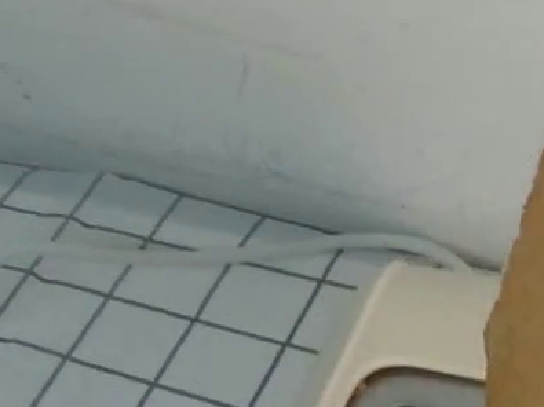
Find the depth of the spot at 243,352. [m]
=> 0.58 m
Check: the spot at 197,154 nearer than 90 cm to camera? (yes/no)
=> yes
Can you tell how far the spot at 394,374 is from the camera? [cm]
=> 33 cm
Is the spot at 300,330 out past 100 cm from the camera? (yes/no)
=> no
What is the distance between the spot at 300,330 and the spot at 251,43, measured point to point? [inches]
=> 5 in
